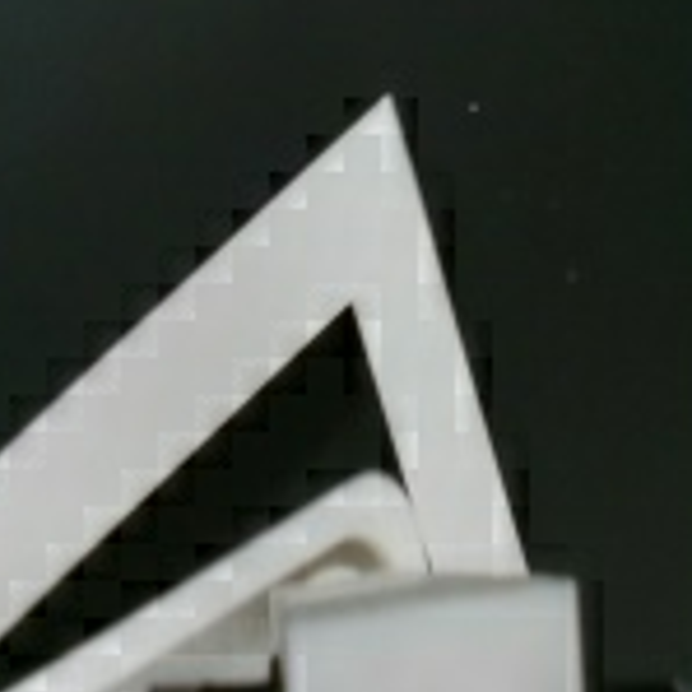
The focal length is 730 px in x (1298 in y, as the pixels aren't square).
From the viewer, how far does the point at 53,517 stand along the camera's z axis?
0.575 ft

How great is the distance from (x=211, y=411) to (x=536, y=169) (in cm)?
9.5

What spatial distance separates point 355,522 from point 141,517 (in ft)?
0.200

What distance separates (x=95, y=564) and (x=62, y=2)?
8.4 centimetres

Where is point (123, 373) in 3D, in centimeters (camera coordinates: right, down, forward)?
(-5.2, 0.4, 17.4)

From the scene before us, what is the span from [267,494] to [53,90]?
8.2 centimetres

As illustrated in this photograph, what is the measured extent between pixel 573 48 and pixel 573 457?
0.064m

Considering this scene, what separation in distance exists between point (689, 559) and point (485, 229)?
79mm

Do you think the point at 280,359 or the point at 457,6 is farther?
the point at 457,6

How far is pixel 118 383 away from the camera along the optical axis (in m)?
0.174

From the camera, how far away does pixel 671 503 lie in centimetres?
20.4

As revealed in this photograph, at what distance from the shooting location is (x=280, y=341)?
17.5 cm

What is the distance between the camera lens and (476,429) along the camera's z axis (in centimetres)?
17.6

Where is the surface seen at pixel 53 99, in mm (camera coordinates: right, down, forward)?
(-77, -37, 199)

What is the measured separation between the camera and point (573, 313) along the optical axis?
0.663 ft

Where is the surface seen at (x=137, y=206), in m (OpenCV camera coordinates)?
(-0.056, -0.021, 0.200)

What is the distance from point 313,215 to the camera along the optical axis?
17.4cm

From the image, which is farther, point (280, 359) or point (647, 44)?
point (647, 44)

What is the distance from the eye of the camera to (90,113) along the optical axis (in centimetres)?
19.9

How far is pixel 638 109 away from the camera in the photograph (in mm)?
200

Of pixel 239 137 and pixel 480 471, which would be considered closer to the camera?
pixel 480 471
